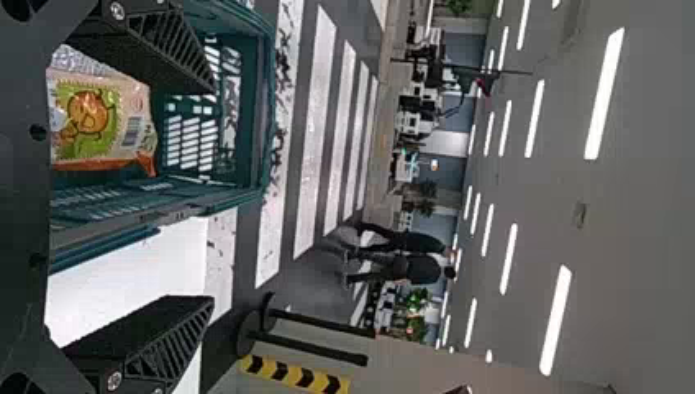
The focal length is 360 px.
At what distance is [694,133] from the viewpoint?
227.7 centimetres

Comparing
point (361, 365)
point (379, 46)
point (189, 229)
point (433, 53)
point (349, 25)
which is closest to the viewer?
point (189, 229)

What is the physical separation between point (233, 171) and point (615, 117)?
393.4cm

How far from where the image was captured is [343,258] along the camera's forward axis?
553.1cm

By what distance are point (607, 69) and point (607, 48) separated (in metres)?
0.24

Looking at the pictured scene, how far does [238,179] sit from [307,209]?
3.03m

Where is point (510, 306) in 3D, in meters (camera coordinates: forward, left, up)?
(5.641, -2.598, -1.769)

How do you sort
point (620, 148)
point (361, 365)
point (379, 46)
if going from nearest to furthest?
point (361, 365)
point (620, 148)
point (379, 46)

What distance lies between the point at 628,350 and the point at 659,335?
357mm

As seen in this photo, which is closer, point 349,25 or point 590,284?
point 590,284

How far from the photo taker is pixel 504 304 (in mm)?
6088

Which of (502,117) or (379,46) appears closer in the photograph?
(379,46)

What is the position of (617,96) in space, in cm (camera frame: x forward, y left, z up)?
(329.7, -252.4, 93.0)

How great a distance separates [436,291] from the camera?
13441 millimetres

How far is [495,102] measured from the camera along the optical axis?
973.2 cm

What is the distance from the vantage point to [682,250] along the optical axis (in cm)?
221.1

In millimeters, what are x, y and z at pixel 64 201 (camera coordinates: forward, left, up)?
(313, 252, -5)

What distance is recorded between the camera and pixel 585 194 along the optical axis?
363.3 centimetres

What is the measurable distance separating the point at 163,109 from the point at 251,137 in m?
0.13

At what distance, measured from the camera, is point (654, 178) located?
2581 millimetres

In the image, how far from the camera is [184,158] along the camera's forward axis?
456mm

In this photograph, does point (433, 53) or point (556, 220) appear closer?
point (556, 220)

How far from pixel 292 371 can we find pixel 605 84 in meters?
3.90
